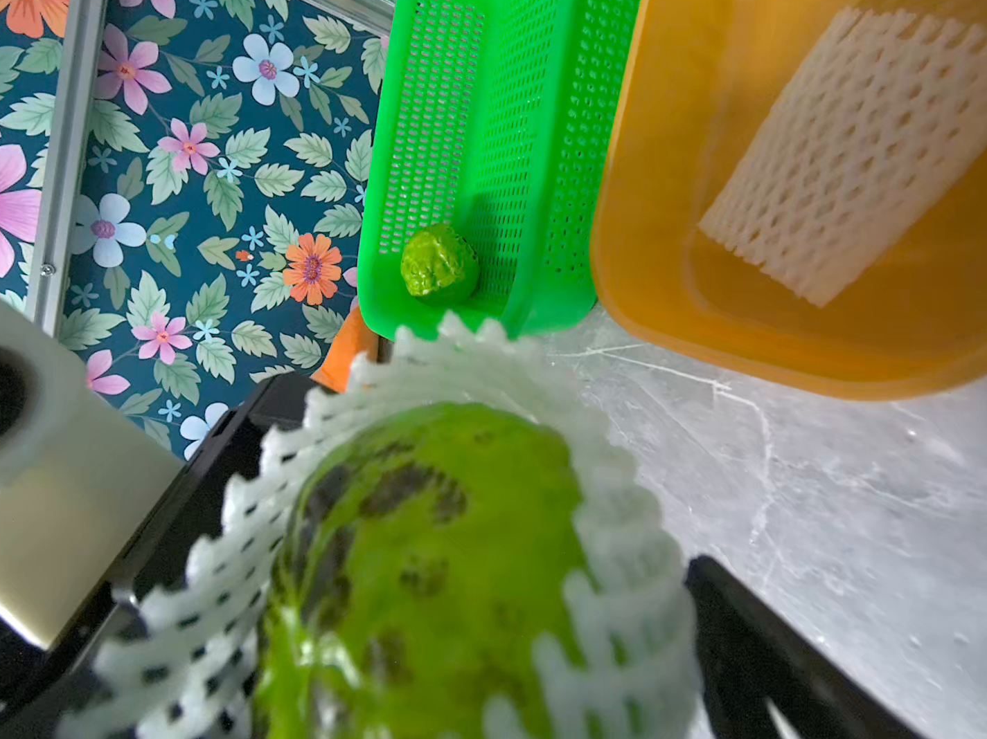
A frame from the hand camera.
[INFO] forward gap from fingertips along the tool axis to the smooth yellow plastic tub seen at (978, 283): 9.6 cm
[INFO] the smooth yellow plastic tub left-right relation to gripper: right
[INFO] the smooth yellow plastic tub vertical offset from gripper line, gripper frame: 2.2 cm up
